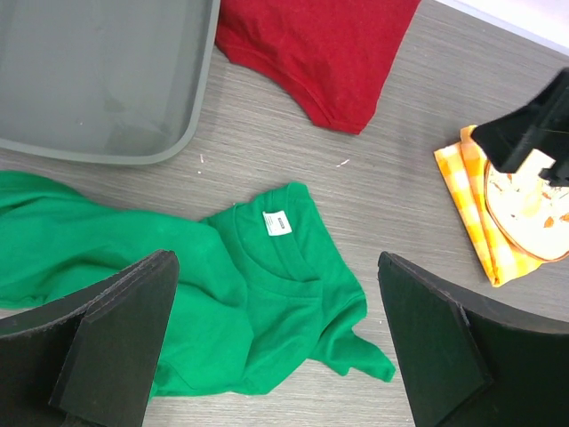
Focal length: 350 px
The bright green t-shirt near x=265, y=302 is the goal: which vertical direction on screen gets the grey tray near x=103, y=77 there? down
Relative to the gripper, is the grey tray near x=103, y=77 on the right? no
Please say whether the grey tray near x=103, y=77 appears left or right of the bright green t-shirt near x=265, y=302 in the photo. left
Should the cloth near x=329, y=51 go down or up in the frame in order to reach the bright green t-shirt near x=265, y=302? down
Considering only the image, should the cloth near x=329, y=51 be slid left or right to align with the gripper? left
